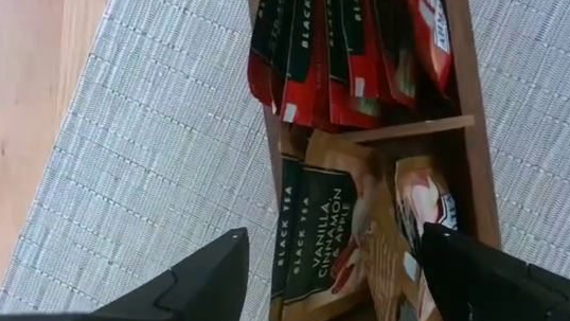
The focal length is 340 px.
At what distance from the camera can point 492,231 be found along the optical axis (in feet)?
0.39

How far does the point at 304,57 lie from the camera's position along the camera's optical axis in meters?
0.10

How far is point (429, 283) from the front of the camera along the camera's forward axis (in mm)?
95

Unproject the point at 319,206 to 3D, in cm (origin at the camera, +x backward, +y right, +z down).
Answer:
(-10.7, 1.1, 1.4)

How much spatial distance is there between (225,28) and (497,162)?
15.3cm

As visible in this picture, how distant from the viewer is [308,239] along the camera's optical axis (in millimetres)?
104

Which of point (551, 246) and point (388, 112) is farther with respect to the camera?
point (551, 246)

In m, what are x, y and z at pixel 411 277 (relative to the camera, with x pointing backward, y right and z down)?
(-0.101, 0.039, 0.035)

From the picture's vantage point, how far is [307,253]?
0.342 feet

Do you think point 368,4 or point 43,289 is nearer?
point 368,4

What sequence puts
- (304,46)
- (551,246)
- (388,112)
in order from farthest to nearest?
1. (551,246)
2. (388,112)
3. (304,46)

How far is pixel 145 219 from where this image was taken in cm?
18.7

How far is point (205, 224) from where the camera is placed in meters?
0.18

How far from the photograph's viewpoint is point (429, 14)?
0.359 feet

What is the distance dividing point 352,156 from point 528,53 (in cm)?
11.5

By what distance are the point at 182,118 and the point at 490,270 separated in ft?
0.52

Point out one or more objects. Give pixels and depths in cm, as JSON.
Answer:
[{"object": "red sachets", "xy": [330, 54], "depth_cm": 9.8}, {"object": "pale vanilla sachets", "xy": [314, 239], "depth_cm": 10.6}]
